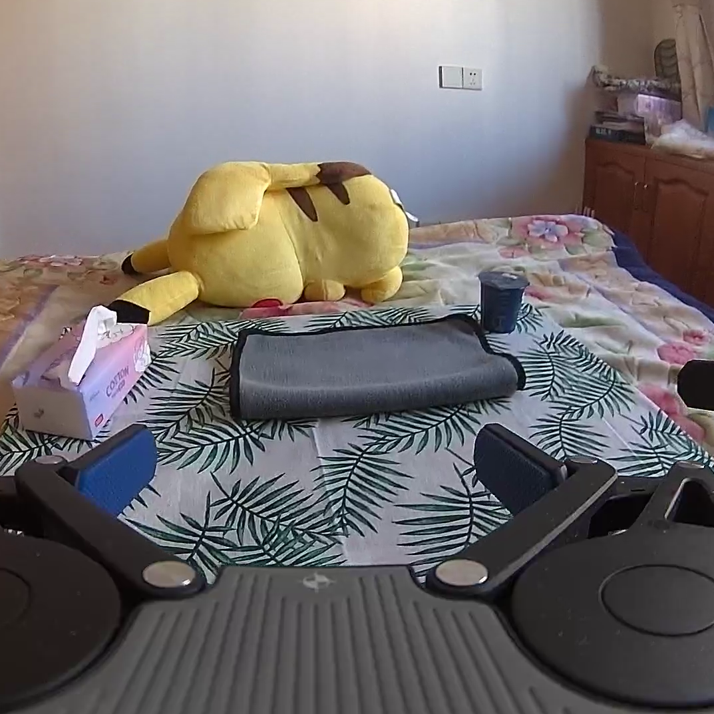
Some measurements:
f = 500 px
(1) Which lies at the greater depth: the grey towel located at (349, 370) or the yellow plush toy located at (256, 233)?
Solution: The yellow plush toy
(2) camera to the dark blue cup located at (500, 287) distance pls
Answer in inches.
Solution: 23.4 inches
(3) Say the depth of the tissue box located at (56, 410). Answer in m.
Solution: 0.406 metres
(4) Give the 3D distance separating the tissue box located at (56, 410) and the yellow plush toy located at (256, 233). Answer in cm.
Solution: 40.8 centimetres
